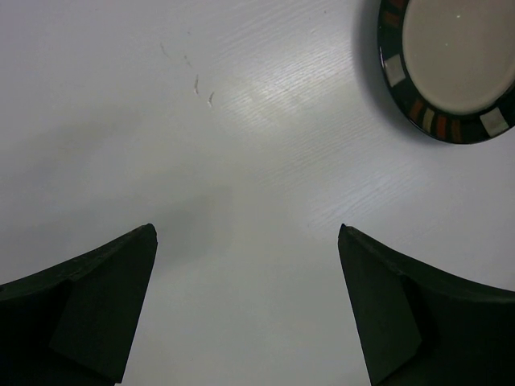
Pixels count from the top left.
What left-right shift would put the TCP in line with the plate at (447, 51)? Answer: Centering the tool tip on the plate at (447, 51) calls for a sideways translation of 8.0 inches right.
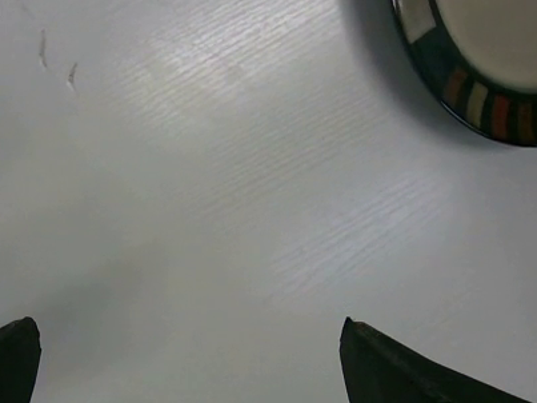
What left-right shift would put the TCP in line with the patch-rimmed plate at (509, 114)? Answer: Centering the tool tip on the patch-rimmed plate at (509, 114) calls for a sideways translation of 7.2 inches right.
